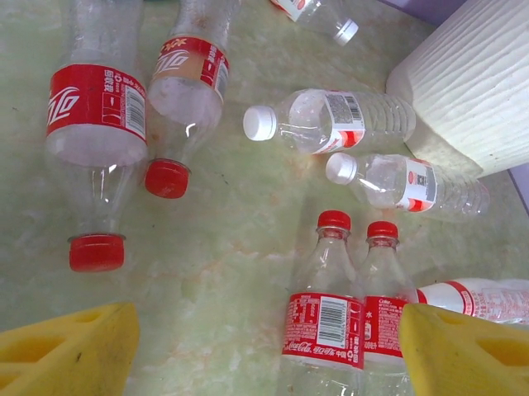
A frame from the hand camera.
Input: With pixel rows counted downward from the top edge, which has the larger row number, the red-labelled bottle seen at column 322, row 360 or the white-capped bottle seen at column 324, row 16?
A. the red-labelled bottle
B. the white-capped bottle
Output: A
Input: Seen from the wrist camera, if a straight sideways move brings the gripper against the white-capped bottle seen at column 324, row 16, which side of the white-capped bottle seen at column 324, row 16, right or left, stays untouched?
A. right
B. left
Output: A
